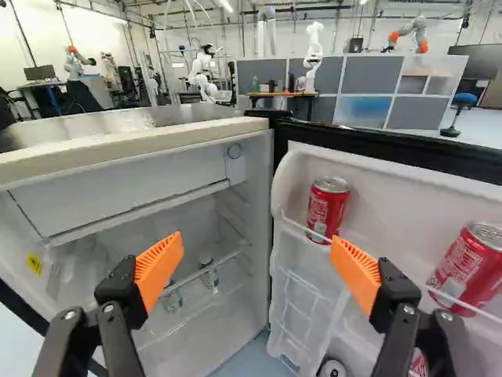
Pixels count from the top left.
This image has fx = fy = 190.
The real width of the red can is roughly 5.0 cm.
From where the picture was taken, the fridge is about 24.6 cm away.
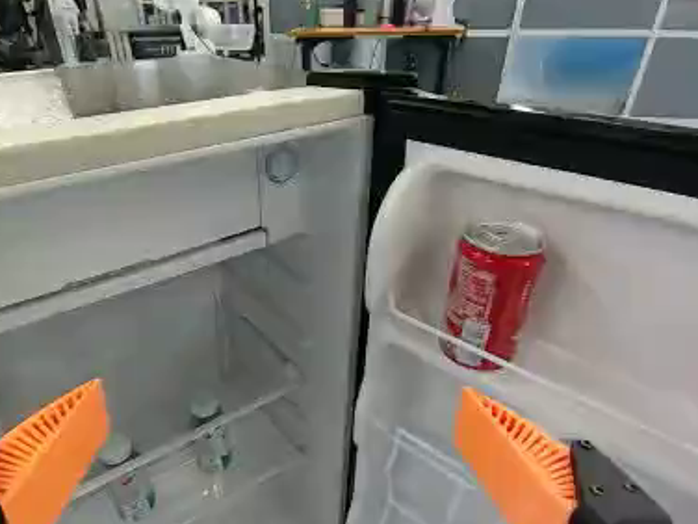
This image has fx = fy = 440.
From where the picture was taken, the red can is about 29.8 cm away.
